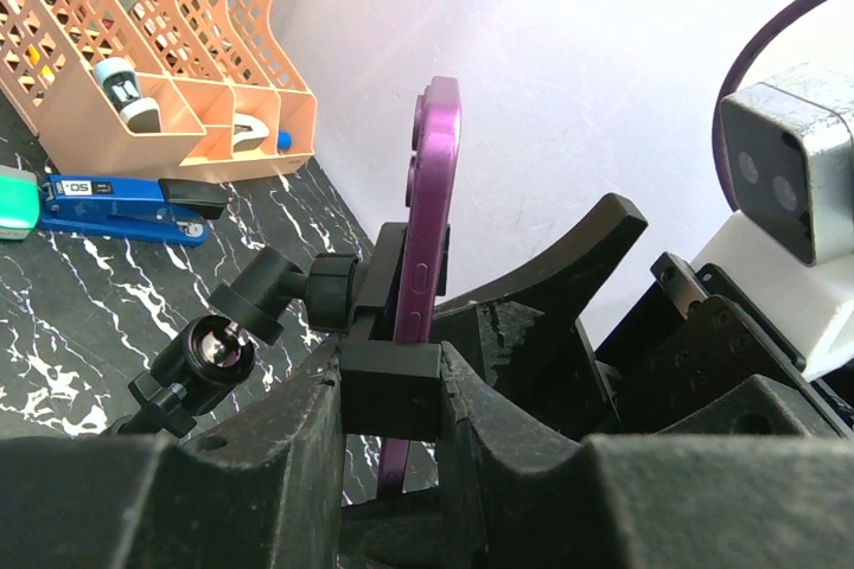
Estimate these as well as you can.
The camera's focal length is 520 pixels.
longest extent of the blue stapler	14.1 centimeters
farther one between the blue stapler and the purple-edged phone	the blue stapler
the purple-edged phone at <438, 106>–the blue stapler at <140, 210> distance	38.9 centimeters
